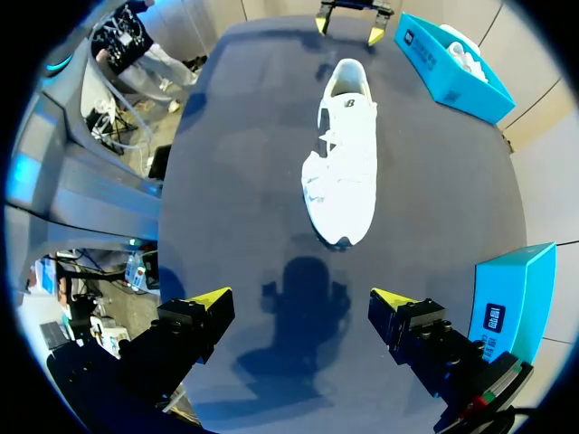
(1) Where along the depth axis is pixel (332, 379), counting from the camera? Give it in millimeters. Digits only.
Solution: 250
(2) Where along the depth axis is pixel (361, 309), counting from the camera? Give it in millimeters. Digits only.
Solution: 270
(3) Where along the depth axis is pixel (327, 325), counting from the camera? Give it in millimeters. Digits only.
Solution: 268
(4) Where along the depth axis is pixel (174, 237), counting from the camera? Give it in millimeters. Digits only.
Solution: 298
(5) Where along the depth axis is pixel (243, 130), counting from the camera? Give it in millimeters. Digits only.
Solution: 326
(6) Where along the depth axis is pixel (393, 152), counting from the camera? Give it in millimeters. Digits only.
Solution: 309
